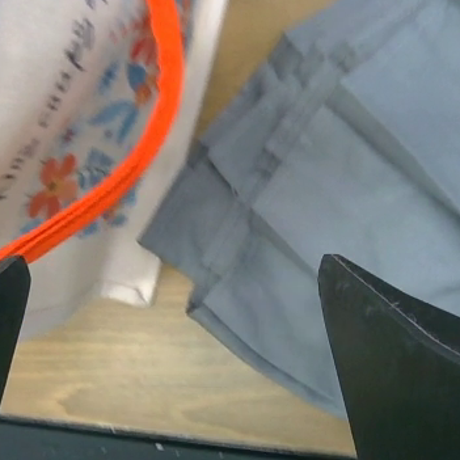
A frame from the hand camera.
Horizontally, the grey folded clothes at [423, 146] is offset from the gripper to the right.
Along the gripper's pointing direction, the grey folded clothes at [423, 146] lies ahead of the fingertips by 11.2 cm.
